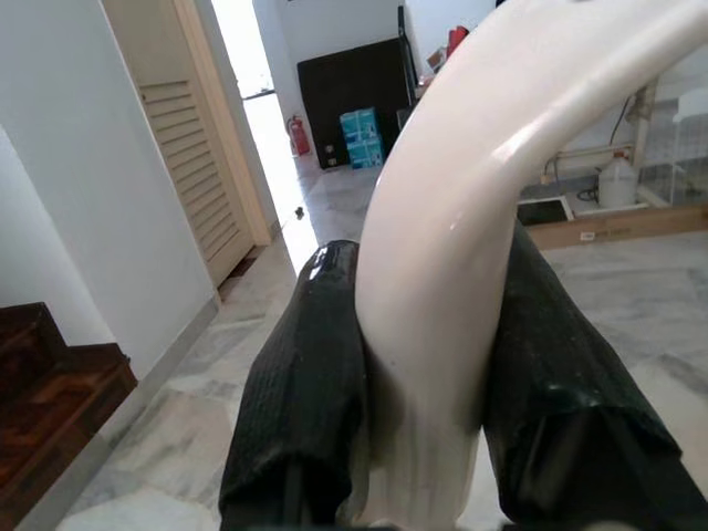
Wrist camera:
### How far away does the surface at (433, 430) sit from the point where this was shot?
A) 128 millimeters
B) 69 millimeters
B

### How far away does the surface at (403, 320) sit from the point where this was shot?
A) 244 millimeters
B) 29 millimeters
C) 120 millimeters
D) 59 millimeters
D

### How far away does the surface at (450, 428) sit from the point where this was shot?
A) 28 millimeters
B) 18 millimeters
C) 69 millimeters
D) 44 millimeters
C

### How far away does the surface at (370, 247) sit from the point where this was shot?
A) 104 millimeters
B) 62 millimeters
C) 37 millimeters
B

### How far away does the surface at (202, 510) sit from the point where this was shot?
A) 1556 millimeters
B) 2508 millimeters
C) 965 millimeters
C

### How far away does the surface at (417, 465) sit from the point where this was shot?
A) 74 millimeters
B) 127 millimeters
A

